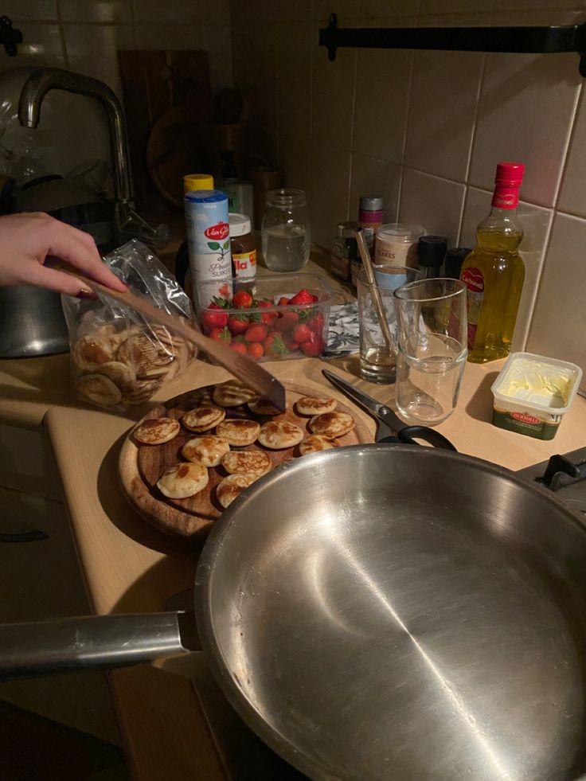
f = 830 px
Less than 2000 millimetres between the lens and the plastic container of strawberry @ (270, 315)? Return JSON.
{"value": true}
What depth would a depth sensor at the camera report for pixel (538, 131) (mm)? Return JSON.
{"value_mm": 916}
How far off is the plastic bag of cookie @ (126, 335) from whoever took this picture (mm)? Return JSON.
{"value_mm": 951}
